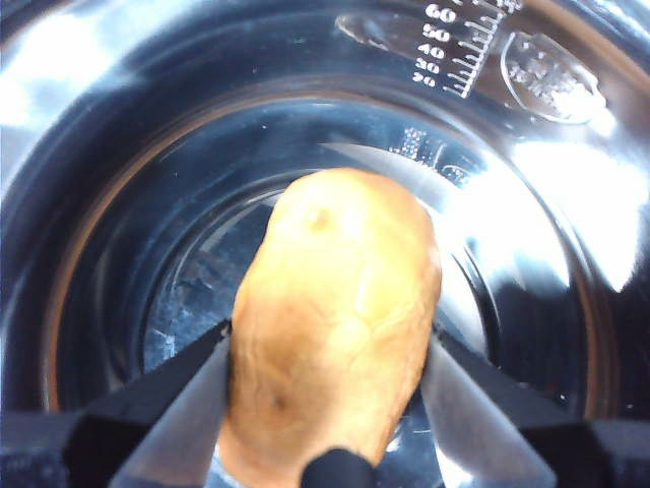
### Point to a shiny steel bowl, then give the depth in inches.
(x=111, y=153), 5.3 inches

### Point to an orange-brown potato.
(x=334, y=304)

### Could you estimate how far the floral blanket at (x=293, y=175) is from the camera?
I can't answer that: there isn't a floral blanket in the photo.

